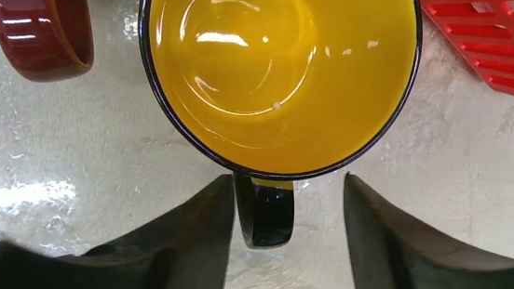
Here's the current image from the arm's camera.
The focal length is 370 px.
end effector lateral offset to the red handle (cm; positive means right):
-6.8
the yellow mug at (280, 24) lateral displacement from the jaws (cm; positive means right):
-0.4
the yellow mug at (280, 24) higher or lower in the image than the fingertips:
higher
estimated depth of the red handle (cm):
9.8
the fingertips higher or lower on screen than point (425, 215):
higher
